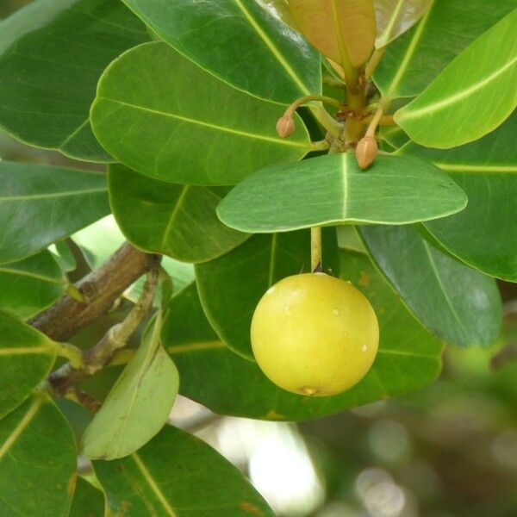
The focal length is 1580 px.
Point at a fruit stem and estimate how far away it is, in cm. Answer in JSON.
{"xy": [315, 248], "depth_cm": 48.6}
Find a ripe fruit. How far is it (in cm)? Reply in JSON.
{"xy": [314, 334], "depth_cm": 44.7}
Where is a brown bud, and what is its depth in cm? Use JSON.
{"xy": [366, 152], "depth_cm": 43.8}
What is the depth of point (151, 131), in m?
0.486
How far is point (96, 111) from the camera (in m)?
0.477
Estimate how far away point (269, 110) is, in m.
0.499
